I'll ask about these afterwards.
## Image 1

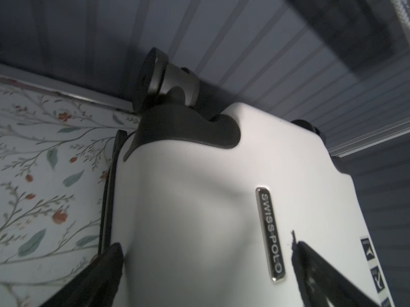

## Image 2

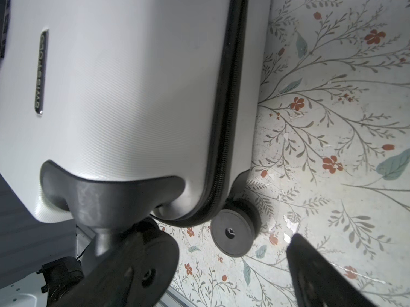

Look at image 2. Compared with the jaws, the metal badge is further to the left in the image.
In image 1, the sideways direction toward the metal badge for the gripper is right.
